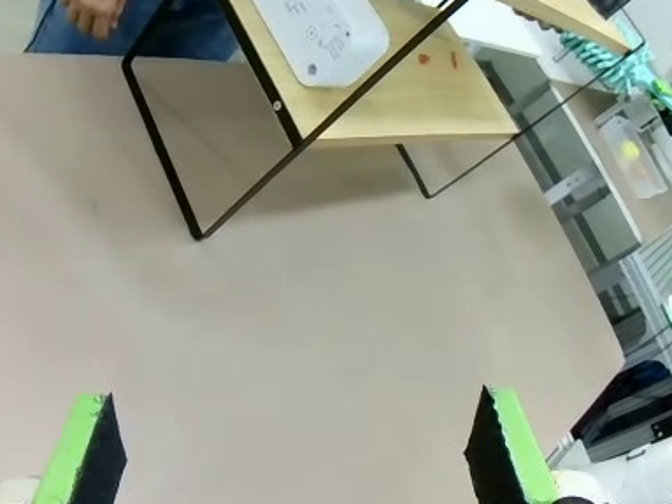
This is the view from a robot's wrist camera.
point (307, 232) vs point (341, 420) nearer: point (341, 420)
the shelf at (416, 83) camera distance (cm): 64.2
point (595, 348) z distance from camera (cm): 104.4
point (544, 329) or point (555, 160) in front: point (544, 329)
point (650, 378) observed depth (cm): 226.8
